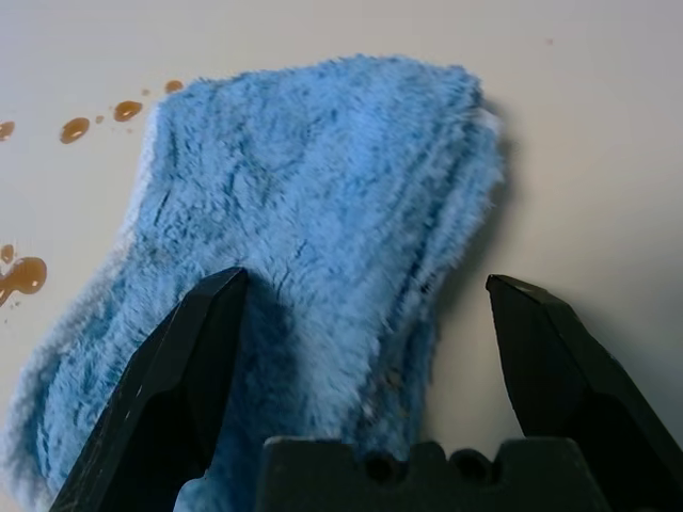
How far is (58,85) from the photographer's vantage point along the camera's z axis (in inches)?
9.12

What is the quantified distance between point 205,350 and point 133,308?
0.044 meters

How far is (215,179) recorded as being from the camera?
130 mm

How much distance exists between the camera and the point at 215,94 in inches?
5.68

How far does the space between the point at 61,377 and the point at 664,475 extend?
0.134 metres

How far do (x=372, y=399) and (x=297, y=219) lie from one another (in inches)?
2.09

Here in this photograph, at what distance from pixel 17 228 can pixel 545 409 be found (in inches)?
8.90

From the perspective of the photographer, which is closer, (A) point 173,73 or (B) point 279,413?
(B) point 279,413

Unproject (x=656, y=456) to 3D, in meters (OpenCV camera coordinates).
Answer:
(0.051, 0.032, 0.066)

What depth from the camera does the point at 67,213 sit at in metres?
0.185

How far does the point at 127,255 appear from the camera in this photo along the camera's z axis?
0.125 metres

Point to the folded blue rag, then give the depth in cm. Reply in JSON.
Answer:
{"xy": [311, 245], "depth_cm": 11.6}

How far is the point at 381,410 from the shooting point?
10.1 centimetres

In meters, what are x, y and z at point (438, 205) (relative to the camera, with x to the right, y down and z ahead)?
(0.028, -0.014, 0.115)

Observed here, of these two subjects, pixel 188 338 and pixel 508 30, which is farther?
pixel 508 30

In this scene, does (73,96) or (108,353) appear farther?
(73,96)

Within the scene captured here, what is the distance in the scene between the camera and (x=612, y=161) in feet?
0.384

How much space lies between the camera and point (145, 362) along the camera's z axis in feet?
0.256
